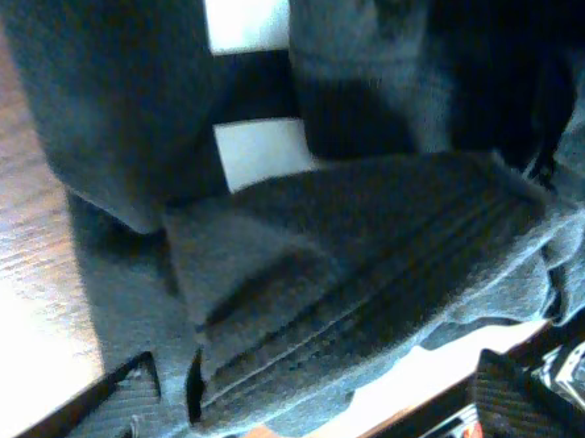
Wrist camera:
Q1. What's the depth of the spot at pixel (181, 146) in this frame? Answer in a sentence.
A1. The z-distance from the camera to the spot at pixel (181, 146) is 3.7in.

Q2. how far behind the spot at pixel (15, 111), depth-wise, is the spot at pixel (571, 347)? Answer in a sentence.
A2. The extra depth of the spot at pixel (571, 347) over the spot at pixel (15, 111) is 11.4in.

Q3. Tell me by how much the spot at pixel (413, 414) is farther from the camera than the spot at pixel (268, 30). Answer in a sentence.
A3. The range offset of the spot at pixel (413, 414) beyond the spot at pixel (268, 30) is 11.3in.

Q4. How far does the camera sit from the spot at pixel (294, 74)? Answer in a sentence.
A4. From where the picture was taken, the spot at pixel (294, 74) is about 3.8in away.

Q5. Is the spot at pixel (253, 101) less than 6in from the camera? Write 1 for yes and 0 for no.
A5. 1

